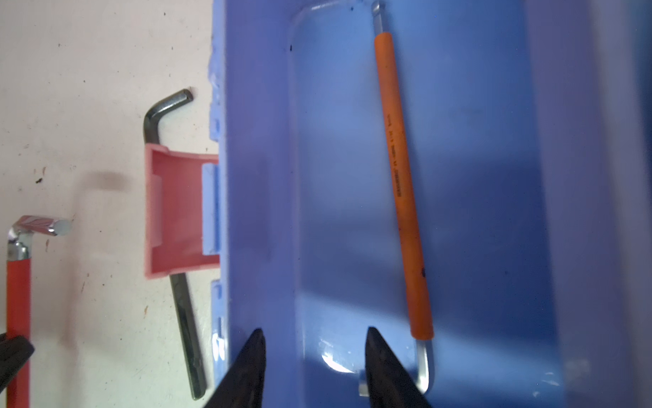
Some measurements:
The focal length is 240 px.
Question: Where along the depth axis is the spot at pixel (198, 221), counting from the camera in millimetres?
Answer: 98

Question: For the spot at pixel (384, 298) and the spot at pixel (242, 403), how much farther from the camera is the first in millimetres?
Answer: 76

Question: Is the spot at pixel (479, 306) nearer than 170 mm to the camera or not?
Answer: yes

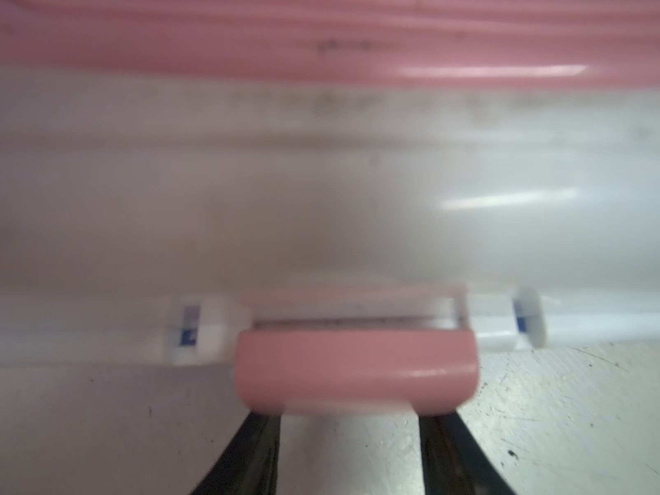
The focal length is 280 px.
Question: Where along the depth axis is the spot at pixel (145, 470), counting from the camera in millimetres?
Answer: 127

Question: Is the spot at pixel (529, 406) nearer than 90 mm to the camera or not?
Answer: no

